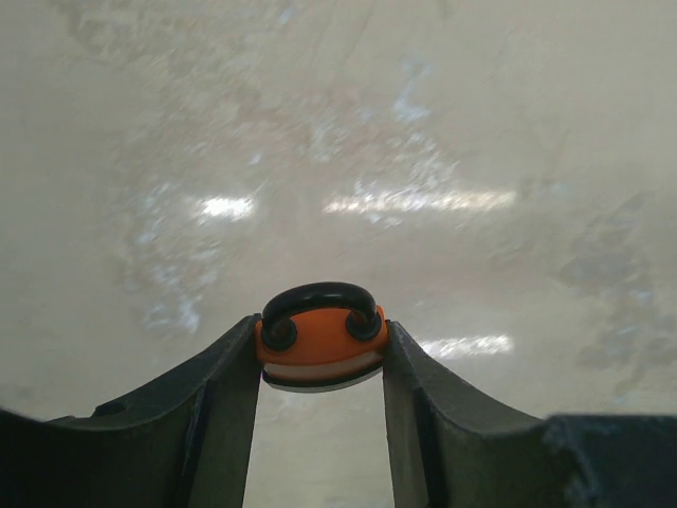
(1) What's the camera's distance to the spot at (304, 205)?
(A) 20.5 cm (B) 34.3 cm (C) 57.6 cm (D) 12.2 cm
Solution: (B) 34.3 cm
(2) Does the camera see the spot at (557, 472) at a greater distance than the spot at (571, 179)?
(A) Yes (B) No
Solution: (B) No
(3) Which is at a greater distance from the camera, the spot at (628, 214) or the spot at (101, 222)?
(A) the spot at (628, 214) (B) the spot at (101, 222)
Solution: (A) the spot at (628, 214)
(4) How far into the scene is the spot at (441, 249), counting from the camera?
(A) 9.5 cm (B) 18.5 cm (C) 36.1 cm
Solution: (C) 36.1 cm
